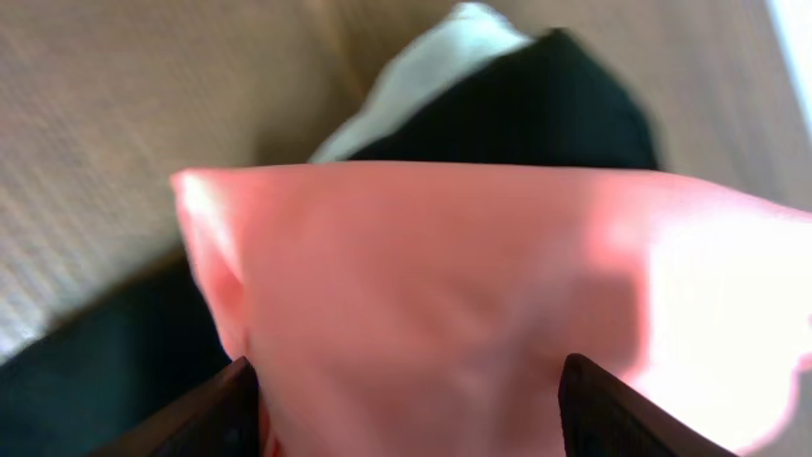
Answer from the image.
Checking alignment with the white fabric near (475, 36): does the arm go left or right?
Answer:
Right for the white fabric near (475, 36).
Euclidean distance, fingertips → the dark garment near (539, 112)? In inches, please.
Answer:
I'd put it at 4.0 inches.
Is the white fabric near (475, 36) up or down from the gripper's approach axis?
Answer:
Shift up.
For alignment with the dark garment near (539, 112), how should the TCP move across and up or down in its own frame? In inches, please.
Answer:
You'd move 1.8 inches to the right and 1.8 inches up.
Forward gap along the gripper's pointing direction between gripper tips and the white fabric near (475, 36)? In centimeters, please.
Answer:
12.4 centimeters in the pointing direction.
